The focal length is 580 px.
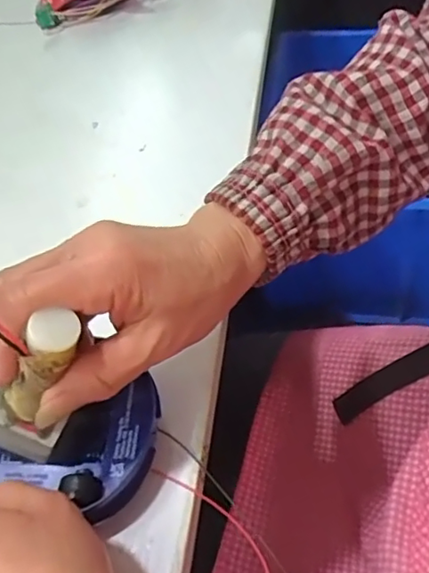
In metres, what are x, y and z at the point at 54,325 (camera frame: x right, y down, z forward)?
(-0.065, 0.016, 0.237)

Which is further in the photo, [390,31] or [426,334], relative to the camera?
[426,334]

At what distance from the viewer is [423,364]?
50.5 centimetres

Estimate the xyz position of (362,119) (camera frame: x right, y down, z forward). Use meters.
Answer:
(0.080, -0.089, 0.303)

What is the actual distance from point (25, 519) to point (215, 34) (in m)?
0.614

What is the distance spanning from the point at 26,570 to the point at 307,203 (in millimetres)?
199

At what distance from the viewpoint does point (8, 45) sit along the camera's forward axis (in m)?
0.609

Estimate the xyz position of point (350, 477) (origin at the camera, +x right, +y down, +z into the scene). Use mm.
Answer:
(122, 170, 521)

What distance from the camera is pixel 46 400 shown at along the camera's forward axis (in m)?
0.252

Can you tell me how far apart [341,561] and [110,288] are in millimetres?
357

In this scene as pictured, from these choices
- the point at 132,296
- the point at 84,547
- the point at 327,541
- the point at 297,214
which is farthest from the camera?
the point at 327,541

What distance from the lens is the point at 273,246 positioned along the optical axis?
0.285 m

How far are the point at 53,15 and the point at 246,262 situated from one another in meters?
0.496

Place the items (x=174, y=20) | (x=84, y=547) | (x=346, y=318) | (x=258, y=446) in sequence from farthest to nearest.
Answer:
(x=346, y=318) > (x=174, y=20) > (x=258, y=446) > (x=84, y=547)

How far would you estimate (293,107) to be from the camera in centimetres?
30.9

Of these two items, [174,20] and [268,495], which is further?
[174,20]

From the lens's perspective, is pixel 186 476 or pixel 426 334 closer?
pixel 186 476

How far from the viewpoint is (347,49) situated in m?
0.884

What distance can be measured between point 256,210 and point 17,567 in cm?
18.0

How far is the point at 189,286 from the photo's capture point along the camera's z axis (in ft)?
0.850

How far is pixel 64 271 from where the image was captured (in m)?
0.242

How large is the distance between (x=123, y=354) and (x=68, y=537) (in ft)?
0.245

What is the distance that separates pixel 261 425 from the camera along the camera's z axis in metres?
0.563
